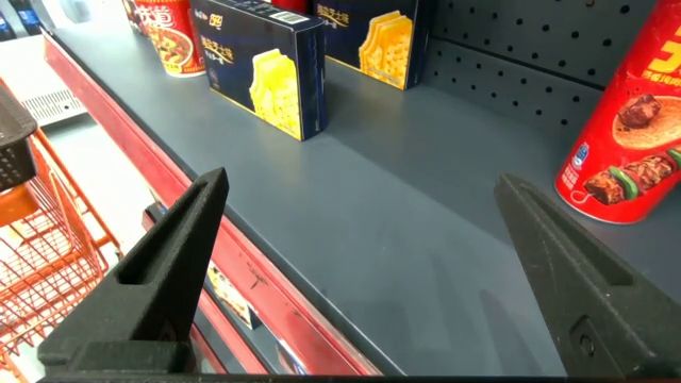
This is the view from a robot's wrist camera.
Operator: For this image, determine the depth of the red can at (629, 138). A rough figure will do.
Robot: I'd say 21 centimeters.
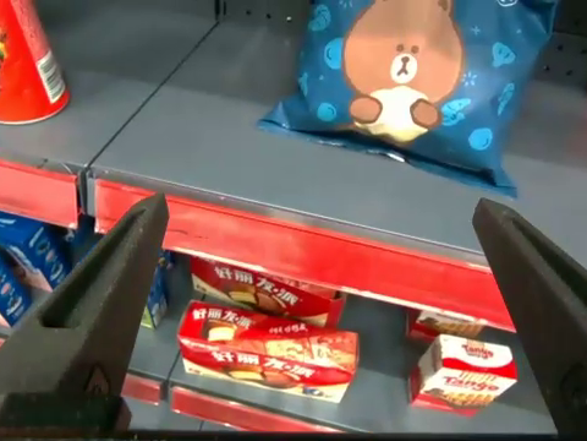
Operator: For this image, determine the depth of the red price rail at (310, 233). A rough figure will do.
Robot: I'd say 25 centimeters.
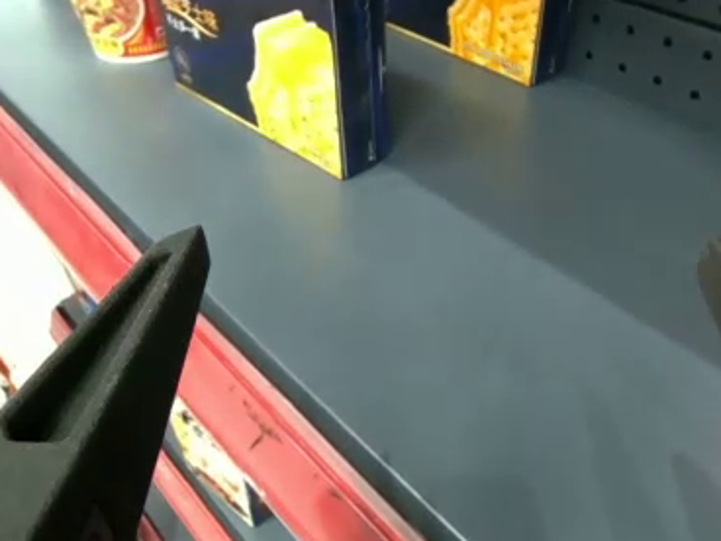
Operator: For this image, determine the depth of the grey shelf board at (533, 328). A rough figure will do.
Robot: I'd say 24 centimeters.
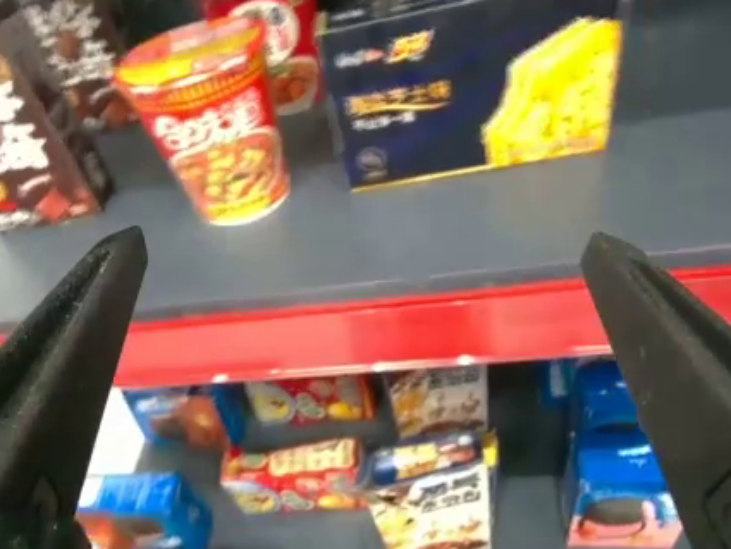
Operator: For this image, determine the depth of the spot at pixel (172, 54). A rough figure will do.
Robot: I'd say 30 centimeters.
